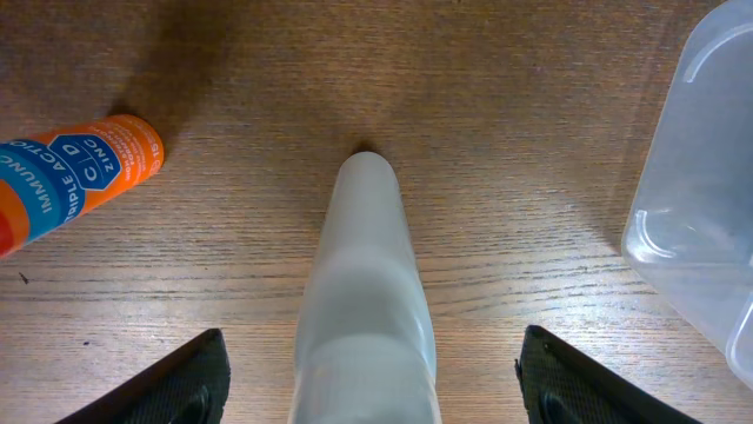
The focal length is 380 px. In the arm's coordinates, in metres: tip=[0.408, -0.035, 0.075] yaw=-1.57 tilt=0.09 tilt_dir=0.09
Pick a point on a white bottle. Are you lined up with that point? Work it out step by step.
White bottle: pixel (365, 339)
Going straight down, the gripper lands at: (377, 220)
Error right in the image ≈ -0.001 m
Error up in the image ≈ 0.013 m (measured parallel to the ground, though from here the point appears below the landing spot)
Image right, in the arm's axes = (cos(yaw), sin(yaw)) = (cos(-1.57), sin(-1.57)) = (0.001, -1.000)
Image up, in the arm's axes = (-sin(yaw), cos(yaw)) = (1.000, 0.001)
Move = error right × image right + error up × image up = -0.001 × (0.001, -1.000) + 0.013 × (1.000, 0.001) = (0.013, 0.001) m
Goal = tip + move = (0.408, -0.035) + (0.013, 0.001) = (0.421, -0.034) m
Distance to move = √(0.013² + 0.001²) = 0.013 m
Lined up (within 0.02 m)? 0.013 < 0.02, so yes
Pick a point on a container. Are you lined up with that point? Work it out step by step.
Container: pixel (68, 166)
Going straight down, the gripper lands at: (377, 220)
Error right in the image ≈ -0.092 m
Error up in the image ≈ 0.037 m
Image right, in the arm's axes = (cos(yaw), sin(yaw)) = (cos(-1.57), sin(-1.57)) = (0.001, -1.000)
Image up, in the arm's axes = (-sin(yaw), cos(yaw)) = (1.000, 0.001)
Move = error right × image right + error up × image up = -0.092 × (0.001, -1.000) + 0.037 × (1.000, 0.001) = (0.037, 0.092) m
Goal = tip + move = (0.408, -0.035) + (0.037, 0.092) = (0.445, 0.057) m
Distance to move = √(0.037² + 0.092²) = 0.099 m
Lined up (within 0.02 m)? 0.099 ≥ 0.02, so no
